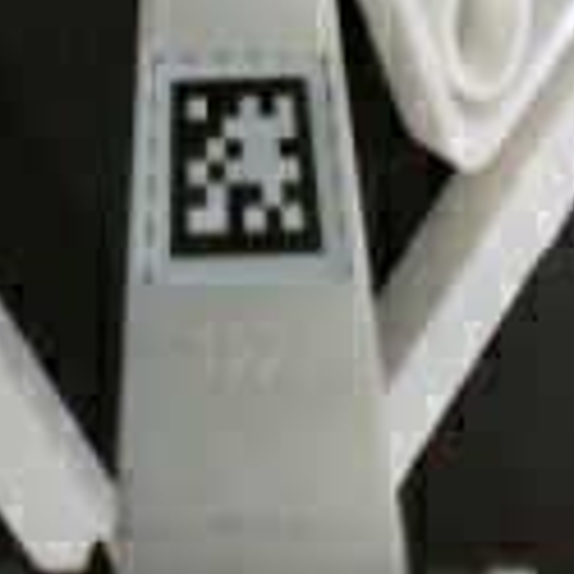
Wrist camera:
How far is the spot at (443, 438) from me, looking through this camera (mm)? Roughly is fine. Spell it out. Three hundred fourteen millimetres.
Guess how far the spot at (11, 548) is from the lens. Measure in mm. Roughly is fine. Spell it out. Two hundred fifty-two millimetres.
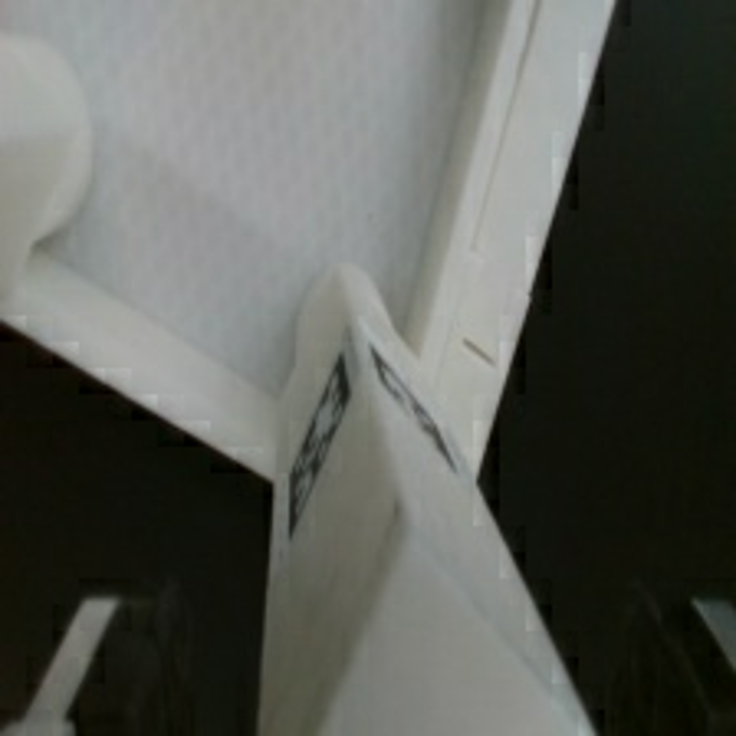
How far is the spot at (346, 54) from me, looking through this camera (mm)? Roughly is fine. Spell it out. One hundred seventy-two millimetres.
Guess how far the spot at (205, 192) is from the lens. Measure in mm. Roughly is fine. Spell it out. One hundred seventy-three millimetres.
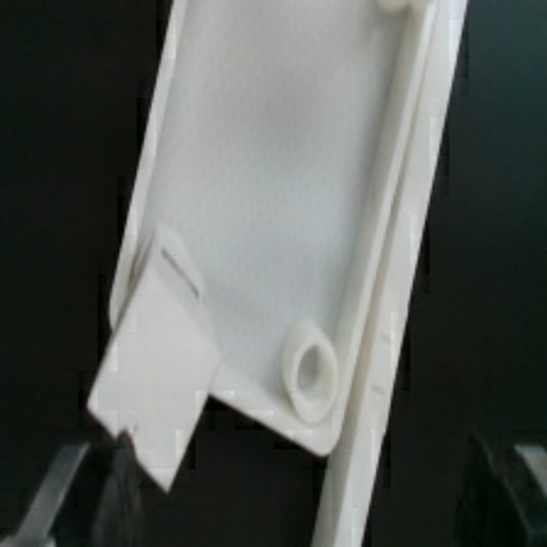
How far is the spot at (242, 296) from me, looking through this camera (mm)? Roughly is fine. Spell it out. Two hundred sixty-six millimetres.
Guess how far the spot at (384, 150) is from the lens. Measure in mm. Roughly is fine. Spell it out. Two hundred seventy-six millimetres.
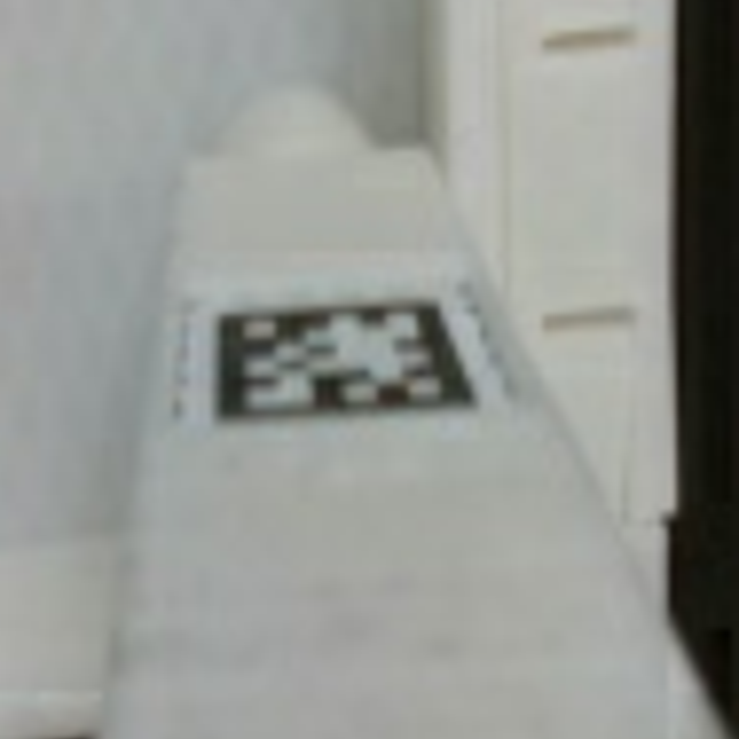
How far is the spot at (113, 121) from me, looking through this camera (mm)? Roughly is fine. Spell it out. One hundred seventy-nine millimetres.
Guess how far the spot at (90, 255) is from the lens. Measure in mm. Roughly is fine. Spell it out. One hundred eighty-one millimetres.
